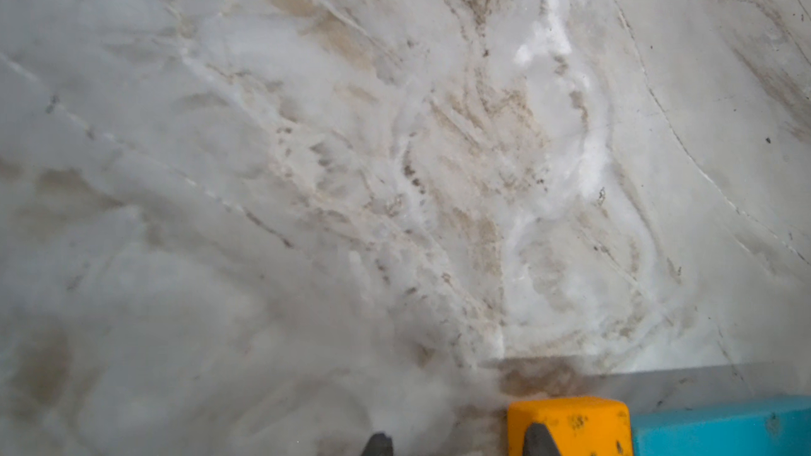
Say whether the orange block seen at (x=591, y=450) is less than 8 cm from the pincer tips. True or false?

true

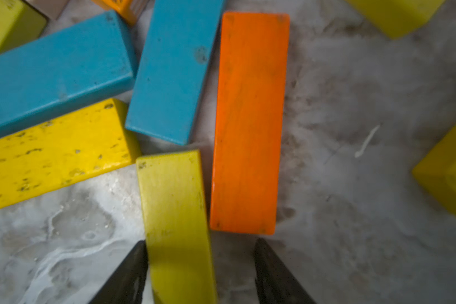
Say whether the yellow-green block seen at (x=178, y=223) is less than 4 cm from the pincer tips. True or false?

true

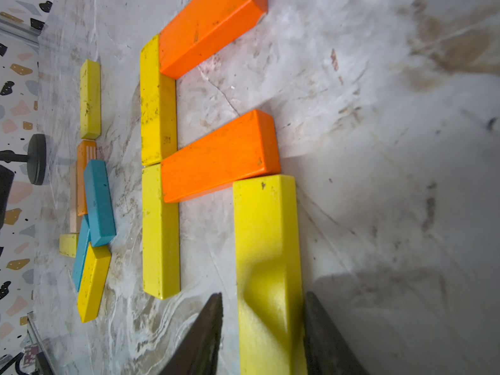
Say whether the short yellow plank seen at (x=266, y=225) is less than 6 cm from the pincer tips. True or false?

true

